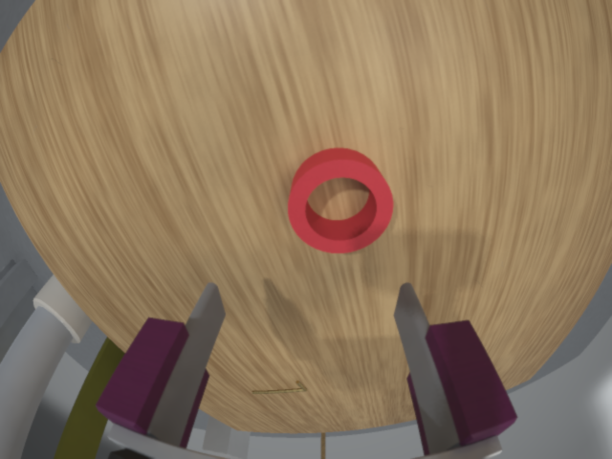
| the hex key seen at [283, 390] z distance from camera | 26 cm |
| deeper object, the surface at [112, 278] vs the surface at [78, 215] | the surface at [112, 278] |
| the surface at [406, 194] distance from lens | 13 cm |
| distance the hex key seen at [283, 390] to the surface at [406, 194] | 26 cm |
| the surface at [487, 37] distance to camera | 8 cm |
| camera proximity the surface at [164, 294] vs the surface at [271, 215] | the surface at [271, 215] |
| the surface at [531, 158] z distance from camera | 11 cm |
